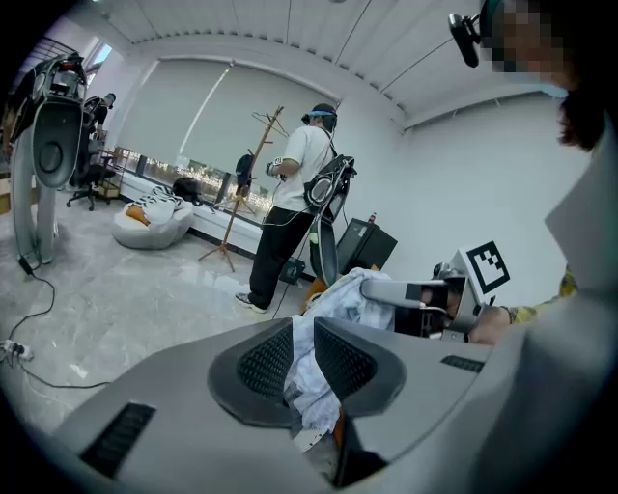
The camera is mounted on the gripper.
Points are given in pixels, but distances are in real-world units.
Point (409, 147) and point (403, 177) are fifty-four centimetres apart.
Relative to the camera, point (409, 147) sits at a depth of one hundred forty-six centimetres.
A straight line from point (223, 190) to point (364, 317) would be two hundred sixteen centimetres long.
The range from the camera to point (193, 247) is one hundred thirty-seven centimetres.
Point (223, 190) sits one hundred seventy-four centimetres from the camera.
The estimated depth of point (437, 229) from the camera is ninety-four centimetres.
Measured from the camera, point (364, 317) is seventeen centimetres away.
